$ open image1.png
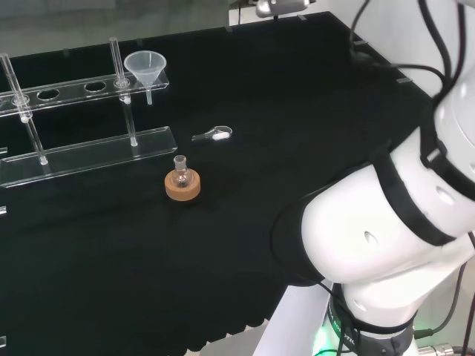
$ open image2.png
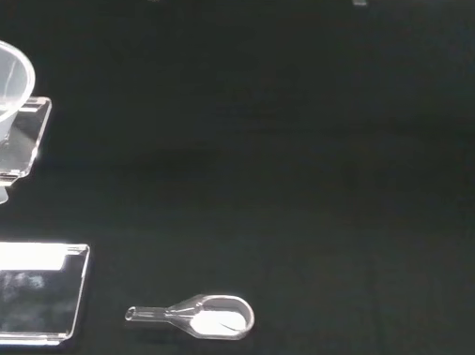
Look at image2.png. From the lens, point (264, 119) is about 681 millimetres away.
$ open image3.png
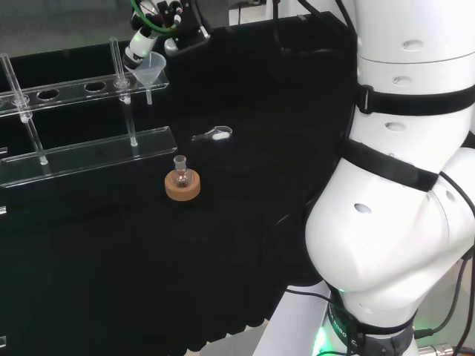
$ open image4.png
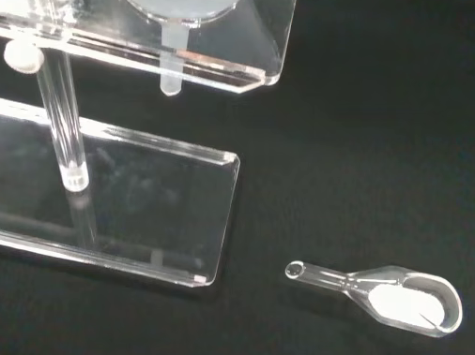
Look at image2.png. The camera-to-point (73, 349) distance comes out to 461 millimetres.
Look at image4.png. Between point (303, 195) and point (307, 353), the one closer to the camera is point (307, 353).
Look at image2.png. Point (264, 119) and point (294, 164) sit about 81 millimetres from each other.
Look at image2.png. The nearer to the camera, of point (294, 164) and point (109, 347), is point (109, 347).
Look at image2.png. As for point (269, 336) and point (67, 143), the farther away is point (67, 143).
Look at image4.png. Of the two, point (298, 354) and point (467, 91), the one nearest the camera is point (298, 354).
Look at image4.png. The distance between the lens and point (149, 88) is 412 millimetres.
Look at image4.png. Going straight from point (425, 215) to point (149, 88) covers 211 millimetres.
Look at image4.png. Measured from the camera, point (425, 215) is 394 millimetres away.
